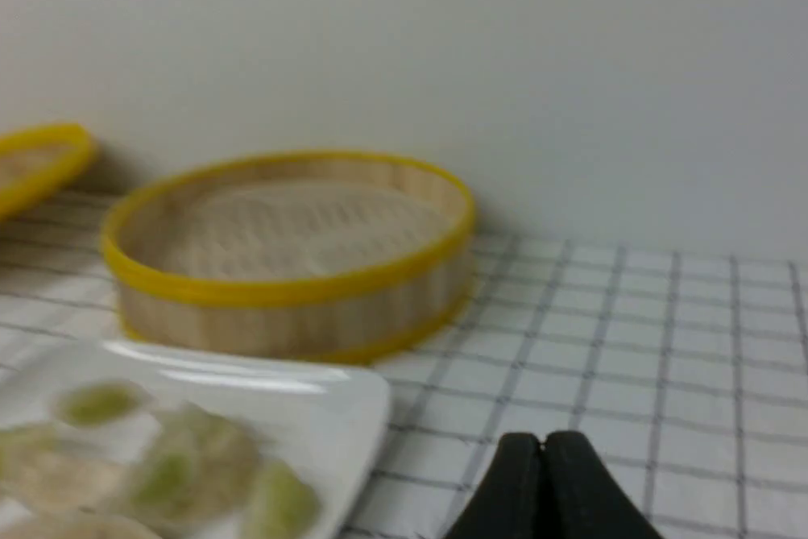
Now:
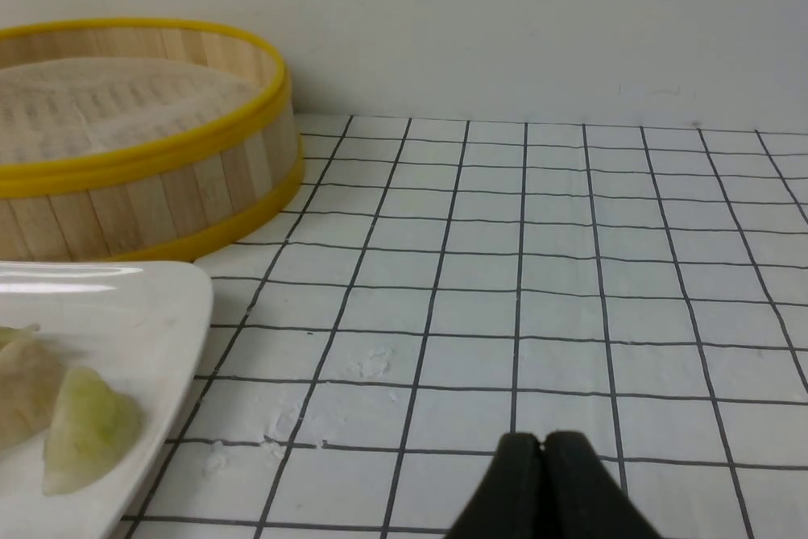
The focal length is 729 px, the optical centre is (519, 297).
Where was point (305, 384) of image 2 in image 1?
[454, 490]
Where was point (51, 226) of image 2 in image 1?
[268, 329]
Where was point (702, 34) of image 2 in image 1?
out of view
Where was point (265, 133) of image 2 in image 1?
[443, 258]
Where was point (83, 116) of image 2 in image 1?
[299, 231]
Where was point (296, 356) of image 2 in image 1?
[449, 462]
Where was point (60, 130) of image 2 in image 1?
[280, 243]
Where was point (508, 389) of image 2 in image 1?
hidden
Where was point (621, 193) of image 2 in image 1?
[767, 329]
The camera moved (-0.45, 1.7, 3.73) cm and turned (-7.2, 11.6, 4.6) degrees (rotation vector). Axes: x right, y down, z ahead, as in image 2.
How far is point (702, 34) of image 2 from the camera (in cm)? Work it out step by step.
Same point in image 1: out of view, so can't triangulate
Depth by eye ≈ 53.8 cm
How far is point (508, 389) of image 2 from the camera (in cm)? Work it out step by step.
Same point in image 1: hidden, so can't triangulate
Depth by eye ≈ 33.6 cm
